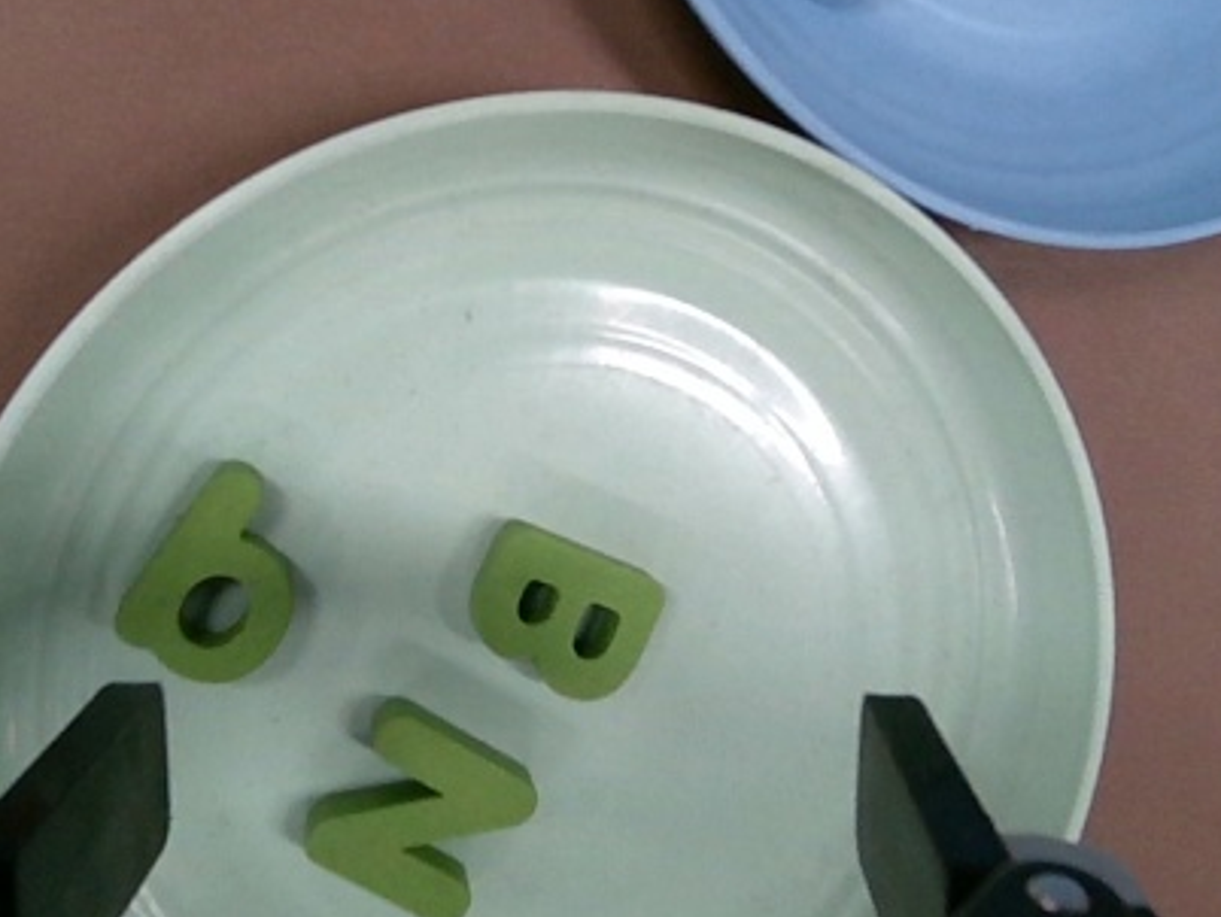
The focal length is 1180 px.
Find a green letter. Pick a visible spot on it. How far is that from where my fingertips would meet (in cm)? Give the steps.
Where the fingertips would meet: at (515, 749), depth ~ 16.4 cm
Green letter: at (375, 836), depth ~ 19.6 cm
Forward = object depth - fingertip depth = 19.6 - 16.4 = 3.2 cm
Right of the fingertips ~ -2.6 cm
Down from the fingertips ~ 2.7 cm
Straight-line distance = sqrt(forward**2 + right**2 + down**2) = sqrt(3.2**2 + (-2.6)**2 + 2.7**2) = 4.9 cm
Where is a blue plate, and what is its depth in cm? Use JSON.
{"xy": [1076, 71], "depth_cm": 22.7}
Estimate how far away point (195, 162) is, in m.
0.19
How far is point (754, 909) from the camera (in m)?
0.22
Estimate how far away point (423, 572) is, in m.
0.20
